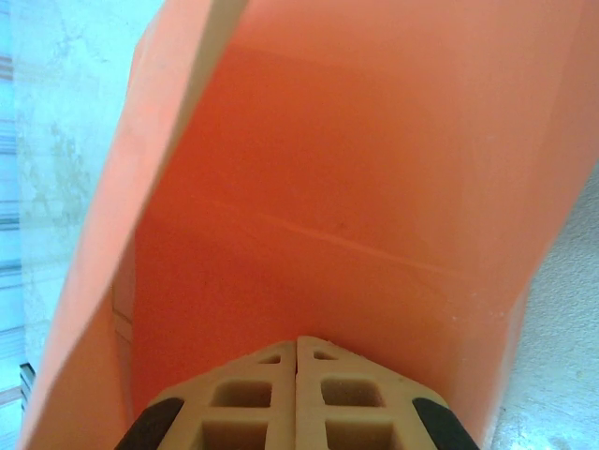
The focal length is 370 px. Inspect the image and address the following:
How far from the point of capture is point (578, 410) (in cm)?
11.4

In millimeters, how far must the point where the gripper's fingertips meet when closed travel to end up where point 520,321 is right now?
79

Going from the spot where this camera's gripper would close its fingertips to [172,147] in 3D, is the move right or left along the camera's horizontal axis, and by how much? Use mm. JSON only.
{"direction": "left", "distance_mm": 42}

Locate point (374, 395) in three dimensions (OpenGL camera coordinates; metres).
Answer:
(0.015, -0.033, -0.070)

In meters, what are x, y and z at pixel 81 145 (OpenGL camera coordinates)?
(-0.210, 0.075, -0.358)

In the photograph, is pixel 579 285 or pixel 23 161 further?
pixel 23 161

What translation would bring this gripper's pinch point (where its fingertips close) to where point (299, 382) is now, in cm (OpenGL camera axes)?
(0.0, 0.4, 2.4)

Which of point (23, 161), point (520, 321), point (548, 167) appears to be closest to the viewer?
point (548, 167)

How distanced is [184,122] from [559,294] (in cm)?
13.1

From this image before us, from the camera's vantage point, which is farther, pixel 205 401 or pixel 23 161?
pixel 23 161

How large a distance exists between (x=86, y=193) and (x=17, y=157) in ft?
0.855

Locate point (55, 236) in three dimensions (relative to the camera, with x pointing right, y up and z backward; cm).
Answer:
(-28.8, -1.7, -43.6)

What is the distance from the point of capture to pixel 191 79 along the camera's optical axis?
0.112 metres

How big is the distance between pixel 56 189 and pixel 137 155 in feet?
1.183

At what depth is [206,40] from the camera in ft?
0.358

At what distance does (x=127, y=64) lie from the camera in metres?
0.285

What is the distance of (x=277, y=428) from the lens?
56 millimetres

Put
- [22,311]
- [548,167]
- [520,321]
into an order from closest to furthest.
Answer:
1. [548,167]
2. [520,321]
3. [22,311]

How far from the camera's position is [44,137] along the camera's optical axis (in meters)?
0.433

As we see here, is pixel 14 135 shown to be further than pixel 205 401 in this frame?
Yes

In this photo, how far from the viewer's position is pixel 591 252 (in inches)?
4.28

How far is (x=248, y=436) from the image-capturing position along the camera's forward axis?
0.198 feet

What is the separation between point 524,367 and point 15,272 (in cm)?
69.3

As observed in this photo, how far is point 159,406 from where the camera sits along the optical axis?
0.062 m

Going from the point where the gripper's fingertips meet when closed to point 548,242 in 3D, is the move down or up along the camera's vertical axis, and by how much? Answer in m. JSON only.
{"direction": "up", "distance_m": 0.028}

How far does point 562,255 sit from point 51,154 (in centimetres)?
48.2

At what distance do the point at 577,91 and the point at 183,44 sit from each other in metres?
0.111
